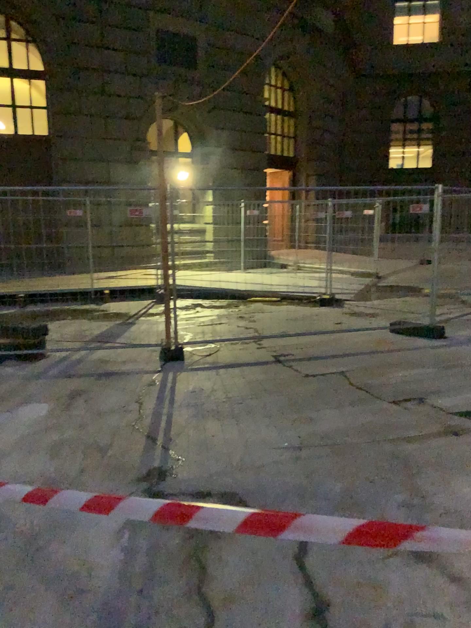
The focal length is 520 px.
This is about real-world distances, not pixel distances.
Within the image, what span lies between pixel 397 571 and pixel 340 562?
24 centimetres

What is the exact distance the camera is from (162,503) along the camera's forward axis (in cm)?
107

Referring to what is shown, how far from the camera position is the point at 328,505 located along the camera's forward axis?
2.89m

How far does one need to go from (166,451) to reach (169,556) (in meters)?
1.19

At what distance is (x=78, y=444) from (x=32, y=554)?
1295 millimetres

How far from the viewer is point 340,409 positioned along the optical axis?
4387 millimetres

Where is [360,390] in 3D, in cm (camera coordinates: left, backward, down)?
(-120, -495, 79)

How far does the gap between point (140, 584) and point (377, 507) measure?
134 cm

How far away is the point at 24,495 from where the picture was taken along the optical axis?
1.26 m

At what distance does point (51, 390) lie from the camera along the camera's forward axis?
490cm

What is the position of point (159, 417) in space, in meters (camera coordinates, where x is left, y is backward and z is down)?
(0.61, -4.22, 0.89)

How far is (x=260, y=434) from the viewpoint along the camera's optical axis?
12.7 feet

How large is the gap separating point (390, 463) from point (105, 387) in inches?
109

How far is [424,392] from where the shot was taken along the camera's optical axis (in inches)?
188

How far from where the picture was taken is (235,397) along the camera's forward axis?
4719mm

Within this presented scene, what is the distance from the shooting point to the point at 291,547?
2.49 metres

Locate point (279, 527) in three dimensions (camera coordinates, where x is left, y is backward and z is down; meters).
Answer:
(-0.08, -0.90, 0.38)
